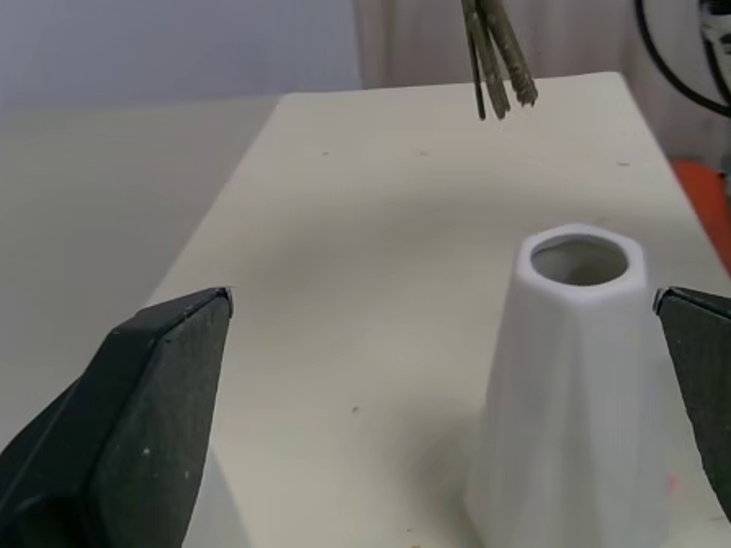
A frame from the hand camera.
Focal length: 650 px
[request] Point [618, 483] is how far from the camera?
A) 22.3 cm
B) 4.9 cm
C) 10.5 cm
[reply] A)
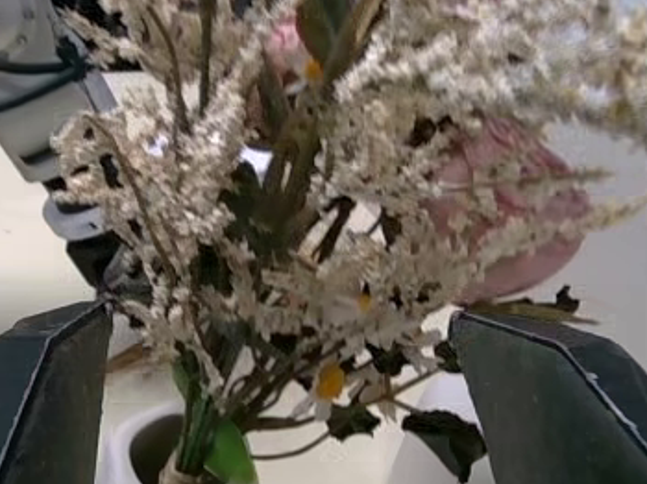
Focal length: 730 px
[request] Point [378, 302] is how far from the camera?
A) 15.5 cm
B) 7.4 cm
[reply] A)
